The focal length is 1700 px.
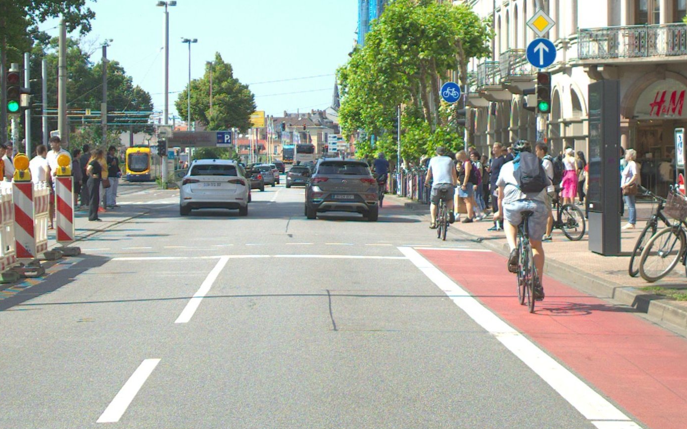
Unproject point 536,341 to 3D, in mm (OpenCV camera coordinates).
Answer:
(1603, 1048, 14189)

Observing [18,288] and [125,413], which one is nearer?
[125,413]

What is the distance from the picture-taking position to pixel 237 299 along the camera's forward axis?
704 inches

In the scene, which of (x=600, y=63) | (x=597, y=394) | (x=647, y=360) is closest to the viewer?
(x=597, y=394)

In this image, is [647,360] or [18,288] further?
[18,288]

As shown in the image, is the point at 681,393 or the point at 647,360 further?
the point at 647,360

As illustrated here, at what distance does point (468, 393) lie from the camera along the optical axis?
1094 centimetres

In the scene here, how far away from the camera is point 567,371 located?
12.3 metres

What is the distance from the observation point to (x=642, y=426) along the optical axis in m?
9.79

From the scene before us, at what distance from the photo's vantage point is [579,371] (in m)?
12.3

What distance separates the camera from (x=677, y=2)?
170ft

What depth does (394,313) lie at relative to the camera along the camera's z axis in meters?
16.6

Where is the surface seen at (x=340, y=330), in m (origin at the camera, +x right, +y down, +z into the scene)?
(-0.03, 1.00, 14.82)

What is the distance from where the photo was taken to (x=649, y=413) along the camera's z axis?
10324mm

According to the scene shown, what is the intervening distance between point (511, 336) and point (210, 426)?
560 centimetres

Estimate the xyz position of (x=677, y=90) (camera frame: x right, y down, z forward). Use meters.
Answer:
(10.64, -3.93, 54.37)

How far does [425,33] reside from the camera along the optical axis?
5834 centimetres

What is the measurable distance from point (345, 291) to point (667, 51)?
34.0 meters

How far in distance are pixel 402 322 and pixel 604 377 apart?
411cm

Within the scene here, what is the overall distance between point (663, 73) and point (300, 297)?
35.7m

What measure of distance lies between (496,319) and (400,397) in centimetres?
548

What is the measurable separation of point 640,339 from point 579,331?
76 cm

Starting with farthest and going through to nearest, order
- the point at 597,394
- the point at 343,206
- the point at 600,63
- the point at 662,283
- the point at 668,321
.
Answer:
1. the point at 600,63
2. the point at 343,206
3. the point at 662,283
4. the point at 668,321
5. the point at 597,394
